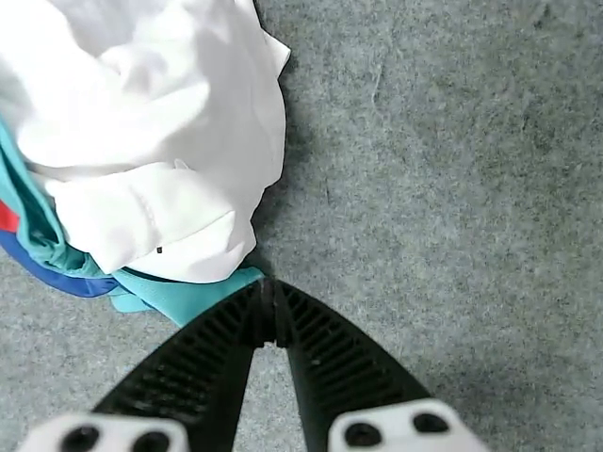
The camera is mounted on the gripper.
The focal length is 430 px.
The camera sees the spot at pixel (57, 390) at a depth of 320 millimeters.
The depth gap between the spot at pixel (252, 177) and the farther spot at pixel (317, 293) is 60 millimeters.
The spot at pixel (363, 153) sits 278 millimeters from the camera.
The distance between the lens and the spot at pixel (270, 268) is 290 millimeters.
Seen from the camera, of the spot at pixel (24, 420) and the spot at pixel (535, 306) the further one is the spot at pixel (24, 420).
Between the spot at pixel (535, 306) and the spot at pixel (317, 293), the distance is 135 millimeters.
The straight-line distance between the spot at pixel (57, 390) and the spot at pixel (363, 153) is 282 millimeters.
